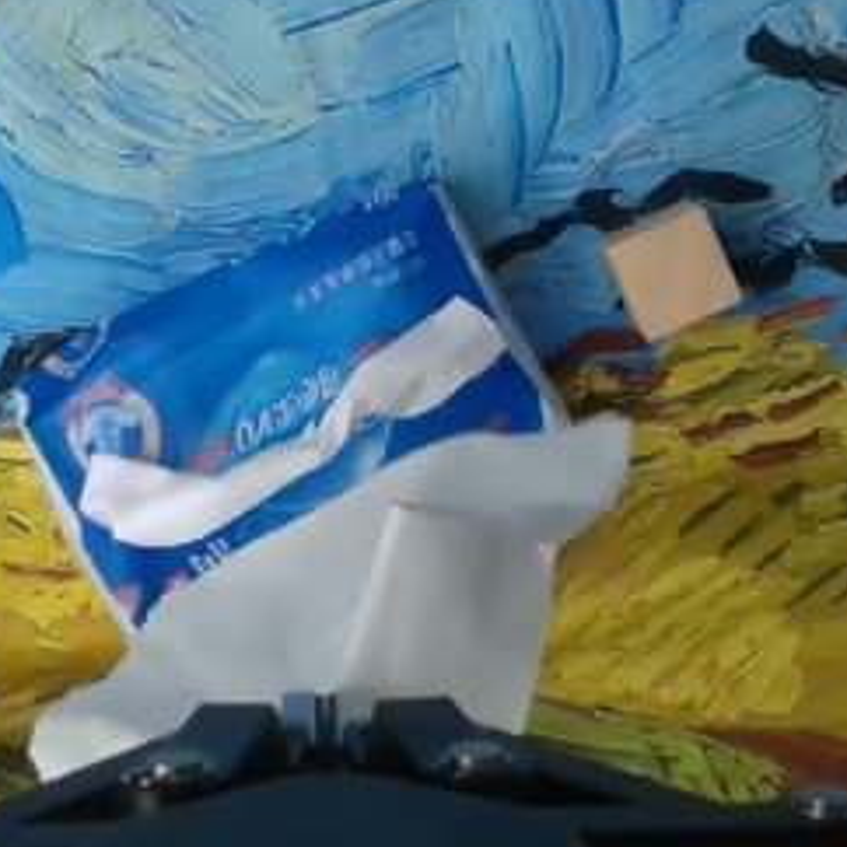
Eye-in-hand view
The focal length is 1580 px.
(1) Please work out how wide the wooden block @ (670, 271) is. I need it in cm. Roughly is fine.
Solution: 3
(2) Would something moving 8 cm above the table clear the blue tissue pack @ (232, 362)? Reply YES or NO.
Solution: YES
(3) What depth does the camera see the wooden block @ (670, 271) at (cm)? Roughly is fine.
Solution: 45
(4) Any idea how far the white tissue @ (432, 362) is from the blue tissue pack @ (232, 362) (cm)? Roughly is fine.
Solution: 6
